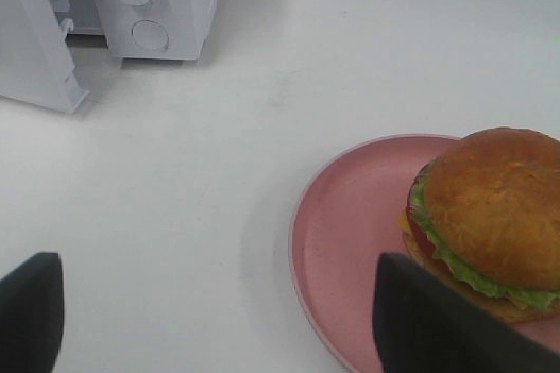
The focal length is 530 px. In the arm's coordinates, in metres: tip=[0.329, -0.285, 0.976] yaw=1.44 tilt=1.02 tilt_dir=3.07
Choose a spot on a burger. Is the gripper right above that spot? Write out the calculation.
Burger: pixel (480, 224)
Spot straight below the gripper: below the image
Offset right in the image ≈ 0.134 m
Offset up in the image ≈ 0.096 m
Image right, in the arm's axes = (cos(yaw), sin(yaw)) = (cos(1.44), sin(1.44)) = (0.130, 0.991)
Image up, in the arm's axes = (-sin(yaw), cos(yaw)) = (-0.991, 0.130)
Move = offset right × image right + offset up × image up = 0.134 × (0.130, 0.991) + 0.096 × (-0.991, 0.130) = (-0.078, 0.145) m
Goal = tip + move = (0.329, -0.285) + (-0.078, 0.145) = (0.251, -0.140) m
Distance to move = √((-0.078)² + 0.145²) = 0.165 m
Lined up (within 0.02 m)? 0.165 ≥ 0.02, so no
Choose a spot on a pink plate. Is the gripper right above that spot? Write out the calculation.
Pink plate: pixel (349, 210)
Spot straight below the gripper: below the image
Offset right in the image ≈ 0.083 m
Offset up in the image ≈ 0.157 m
Image right, in the arm's axes = (cos(yaw), sin(yaw)) = (cos(1.44), sin(1.44)) = (0.130, 0.991)
Image up, in the arm's axes = (-sin(yaw), cos(yaw)) = (-0.991, 0.130)
Move = offset right × image right + offset up × image up = 0.083 × (0.130, 0.991) + 0.157 × (-0.991, 0.130) = (-0.145, 0.103) m
Goal = tip + move = (0.329, -0.285) + (-0.145, 0.103) = (0.184, -0.182) m
Distance to move = √((-0.145)² + 0.103²) = 0.178 m
Lined up (within 0.02 m)? 0.178 ≥ 0.02, so no
